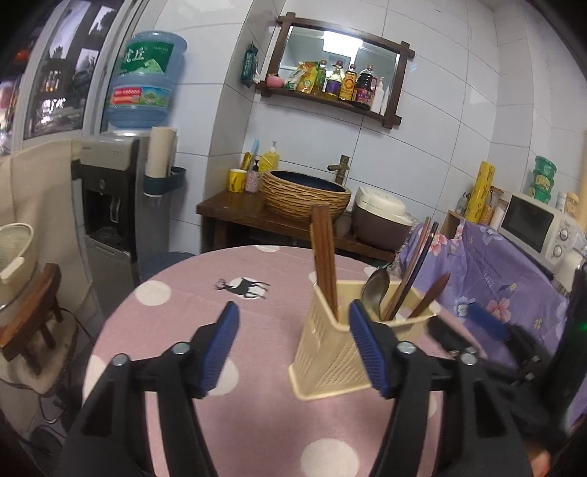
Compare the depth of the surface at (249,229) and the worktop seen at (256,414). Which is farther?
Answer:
The surface at (249,229)
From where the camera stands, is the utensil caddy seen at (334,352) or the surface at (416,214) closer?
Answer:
The utensil caddy seen at (334,352)
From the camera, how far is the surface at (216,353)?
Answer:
7.8 cm
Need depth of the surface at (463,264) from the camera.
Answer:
82.4 cm
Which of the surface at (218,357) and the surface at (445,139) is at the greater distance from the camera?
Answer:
The surface at (445,139)
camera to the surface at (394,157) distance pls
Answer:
107.7 cm
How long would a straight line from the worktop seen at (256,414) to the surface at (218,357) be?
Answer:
20.9 cm
